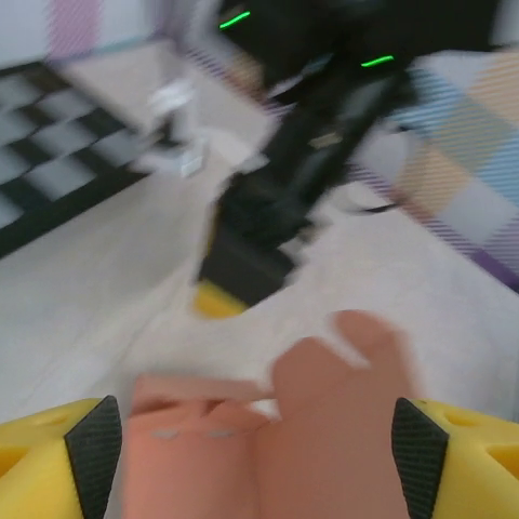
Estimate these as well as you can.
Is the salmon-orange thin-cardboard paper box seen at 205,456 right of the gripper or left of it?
Left.
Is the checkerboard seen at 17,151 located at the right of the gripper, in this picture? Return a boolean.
False
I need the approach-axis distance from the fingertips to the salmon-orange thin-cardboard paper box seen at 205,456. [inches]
~6.2 inches.
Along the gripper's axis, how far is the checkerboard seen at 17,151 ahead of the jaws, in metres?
~0.329 metres.
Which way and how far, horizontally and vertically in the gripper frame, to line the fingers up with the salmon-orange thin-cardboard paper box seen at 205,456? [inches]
Left by 1.5 inches / down by 8.1 inches.
